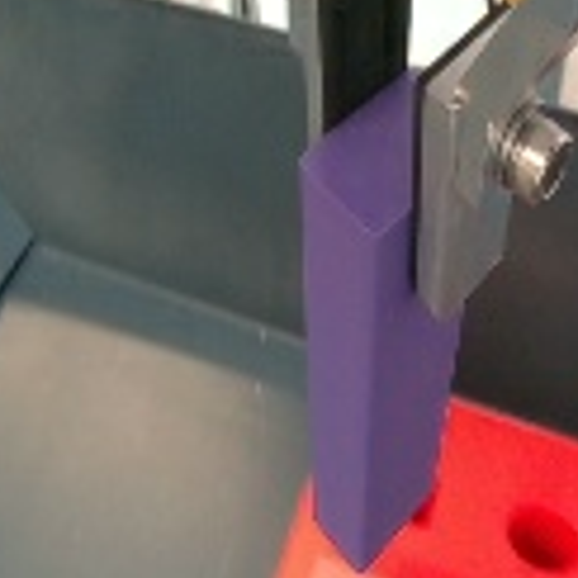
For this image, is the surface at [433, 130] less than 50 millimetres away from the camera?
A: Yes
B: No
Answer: B
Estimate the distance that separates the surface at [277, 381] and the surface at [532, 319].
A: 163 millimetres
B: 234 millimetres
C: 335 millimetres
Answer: A
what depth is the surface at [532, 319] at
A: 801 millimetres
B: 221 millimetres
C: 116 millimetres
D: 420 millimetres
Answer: D
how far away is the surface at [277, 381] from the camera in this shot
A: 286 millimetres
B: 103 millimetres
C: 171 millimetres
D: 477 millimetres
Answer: D
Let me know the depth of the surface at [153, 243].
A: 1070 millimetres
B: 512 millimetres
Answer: B
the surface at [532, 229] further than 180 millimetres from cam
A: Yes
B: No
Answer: A
